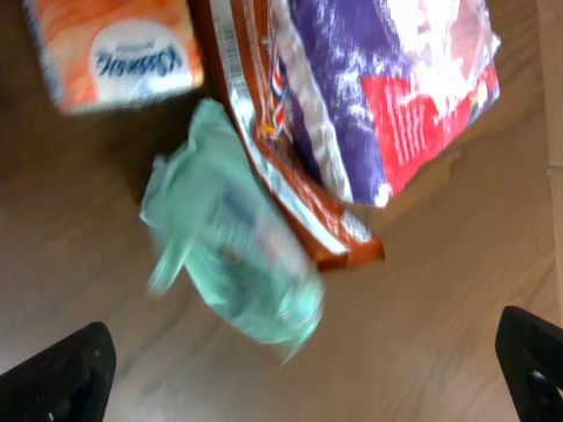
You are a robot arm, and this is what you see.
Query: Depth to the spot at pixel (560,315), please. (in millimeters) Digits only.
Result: 481
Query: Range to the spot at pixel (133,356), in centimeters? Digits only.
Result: 18.0
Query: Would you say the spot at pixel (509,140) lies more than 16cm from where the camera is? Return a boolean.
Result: true
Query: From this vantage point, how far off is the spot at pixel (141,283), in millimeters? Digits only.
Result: 178
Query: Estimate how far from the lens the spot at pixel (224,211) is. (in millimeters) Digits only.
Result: 147
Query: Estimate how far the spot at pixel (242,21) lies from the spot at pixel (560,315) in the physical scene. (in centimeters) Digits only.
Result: 54.7
